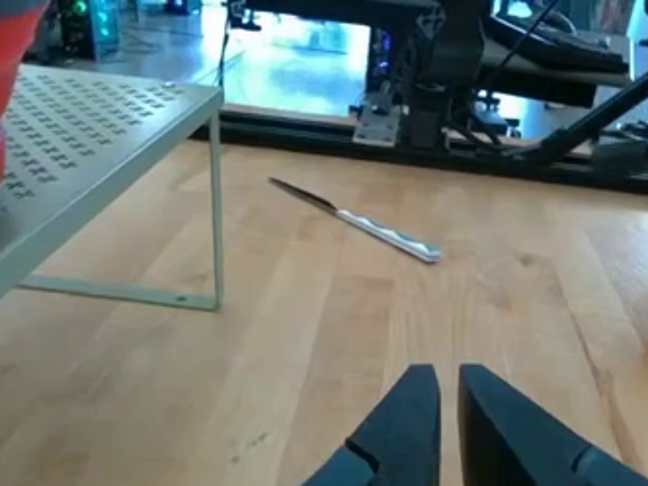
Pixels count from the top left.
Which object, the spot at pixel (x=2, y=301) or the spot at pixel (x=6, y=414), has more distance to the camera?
The spot at pixel (x=2, y=301).

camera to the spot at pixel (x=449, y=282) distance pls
51.6cm.

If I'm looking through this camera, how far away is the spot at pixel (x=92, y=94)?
36.9cm.

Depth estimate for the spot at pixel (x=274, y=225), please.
59.3cm.

